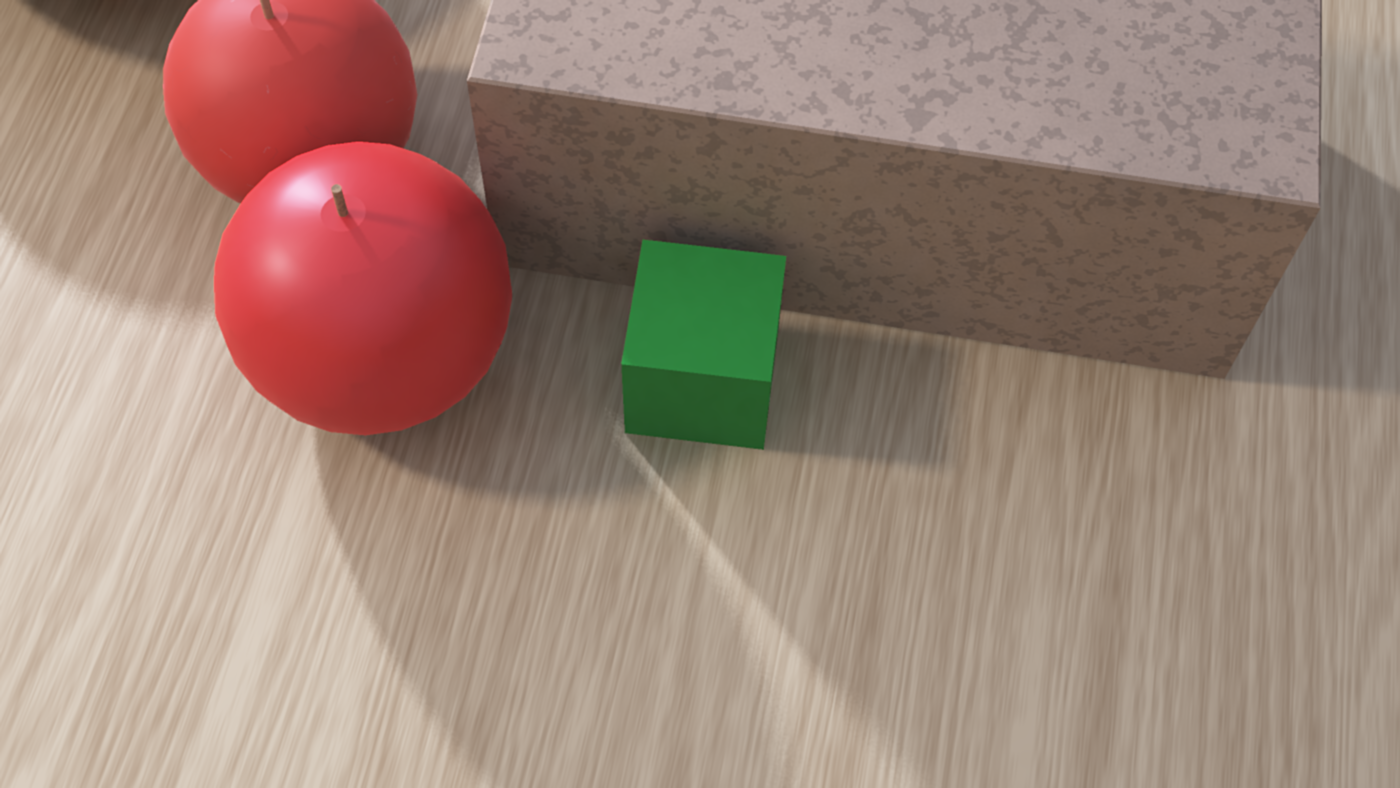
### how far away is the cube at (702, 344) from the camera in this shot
44.9 centimeters

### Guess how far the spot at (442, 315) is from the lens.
43.1 centimeters

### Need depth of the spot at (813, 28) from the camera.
44.0 centimeters

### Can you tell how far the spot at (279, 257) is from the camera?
42.6 centimeters

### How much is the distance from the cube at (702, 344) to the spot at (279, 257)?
10.6 centimeters

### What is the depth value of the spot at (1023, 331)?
48.6 centimeters

